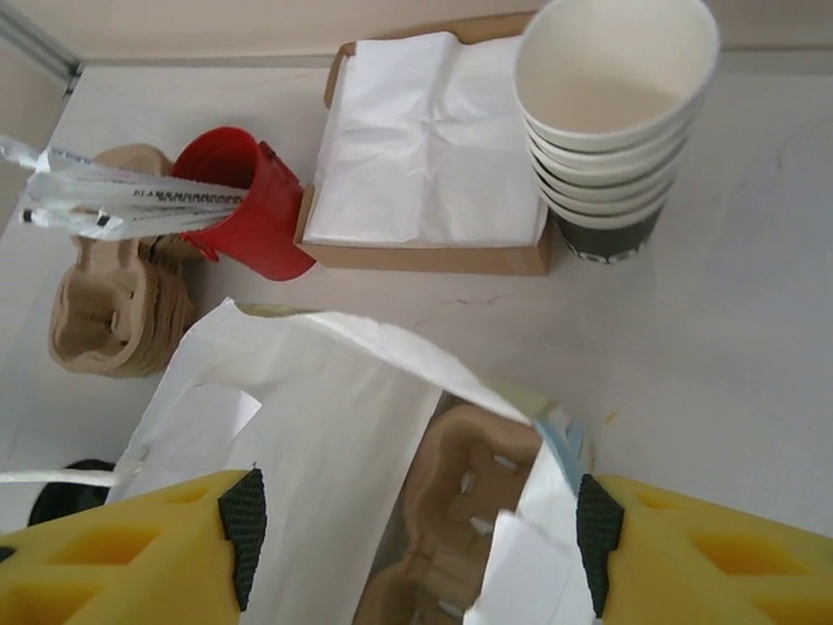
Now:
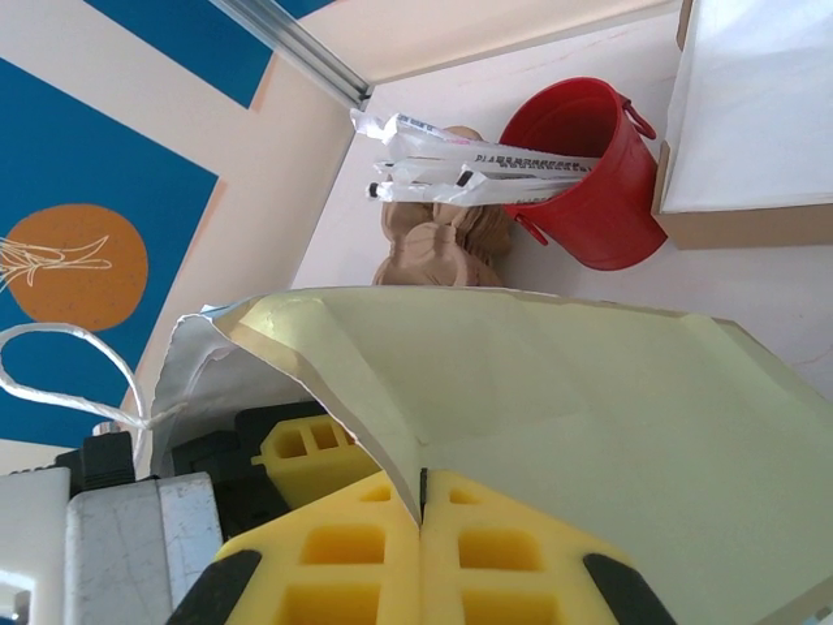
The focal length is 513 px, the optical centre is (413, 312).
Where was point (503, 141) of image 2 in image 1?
[173, 171]
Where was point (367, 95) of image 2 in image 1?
[77, 73]
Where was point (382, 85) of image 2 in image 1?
[92, 67]
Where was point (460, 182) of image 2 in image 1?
[100, 222]
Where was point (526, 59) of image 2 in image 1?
[230, 77]
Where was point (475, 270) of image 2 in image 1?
[156, 281]
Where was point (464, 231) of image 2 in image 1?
[147, 244]
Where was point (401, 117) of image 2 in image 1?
[54, 152]
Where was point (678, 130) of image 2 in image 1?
[323, 174]
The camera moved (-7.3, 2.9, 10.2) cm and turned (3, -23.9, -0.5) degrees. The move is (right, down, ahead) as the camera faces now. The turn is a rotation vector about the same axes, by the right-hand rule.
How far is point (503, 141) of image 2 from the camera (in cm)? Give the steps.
Match in image 1: (173, 171)
Lens distortion: small
With the camera's turn undone = (173, 171) rotated by (-3, 23.9, 0.5) degrees = (405, 211)
Parallax in x = 405 - 503 = -98 px
Pixels from centre = 405 - 413 = -8 px
Depth = (focal length * move right - pixels from centre * move ahead) / parallax = (513 * (-7.3) - (-8) * 10.2) / (-98) = (-3744.9 - (-81.6)) / (-98) = -3663.3 / (-98) = 37.4 cm
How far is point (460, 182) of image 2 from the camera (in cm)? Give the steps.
Match in image 1: (100, 222)
Lens distortion: small
With the camera's turn undone = (100, 222) rotated by (-3, 23.9, 0.5) degrees = (347, 259)
Parallax in x = 347 - 460 = -113 px
Pixels from centre = 347 - 413 = -66 px
Depth = (focal length * move right - pixels from centre * move ahead) / parallax = (513 * (-7.3) - (-66) * 10.2) / (-113) = (-3744.9 - (-673.2)) / (-113) = -3071.7 / (-113) = 27.2 cm
